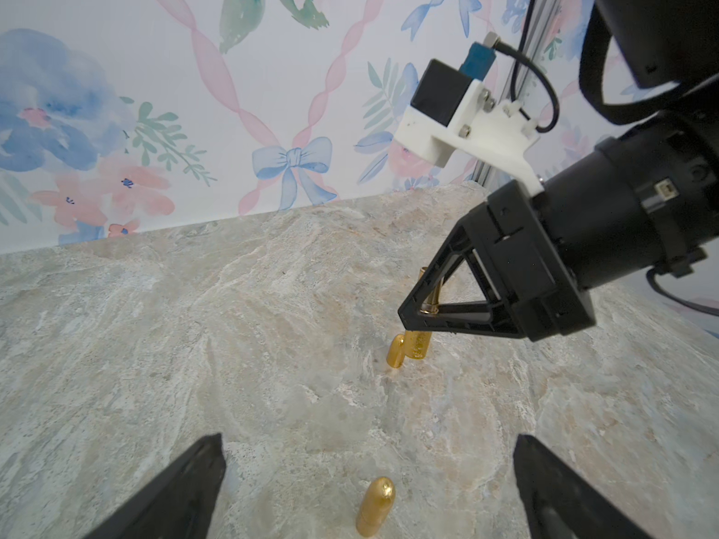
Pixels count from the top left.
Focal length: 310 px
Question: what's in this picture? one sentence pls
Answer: A black robot gripper reaches over a stone-patterned surface toward small gold pieces, with floral wallpaper behind.

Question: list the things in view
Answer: robot arm and gripper, mounted camera, cables, gold pieces, stone-look surface, floral wallpaper, dark fingertips

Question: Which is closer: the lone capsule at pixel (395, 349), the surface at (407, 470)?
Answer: That would be the surface at (407, 470).

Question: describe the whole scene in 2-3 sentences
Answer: A black robot arm with a small camera mounted on it comes in from the right, its gripper around a gold cylindrical piece on a beige-grey stone-look surface. A smaller gold piece sits right beside it, and a gold round-topped piece stands alone in the foreground between two dark fingertips. The wall behind has pastel flowers, ribbons and a blue bow.

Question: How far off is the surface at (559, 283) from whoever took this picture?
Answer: Its depth is about 12.9cm.

